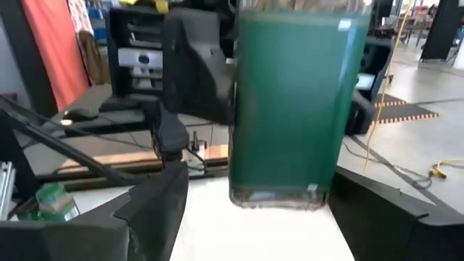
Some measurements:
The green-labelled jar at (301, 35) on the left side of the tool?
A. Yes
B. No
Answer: B
